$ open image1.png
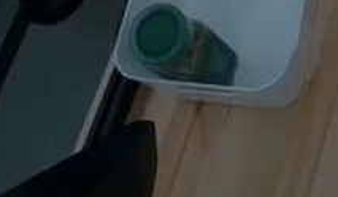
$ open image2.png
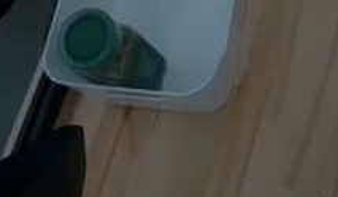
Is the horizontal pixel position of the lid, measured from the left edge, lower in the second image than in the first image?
yes
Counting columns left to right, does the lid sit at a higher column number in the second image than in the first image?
no
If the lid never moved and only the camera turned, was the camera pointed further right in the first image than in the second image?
no
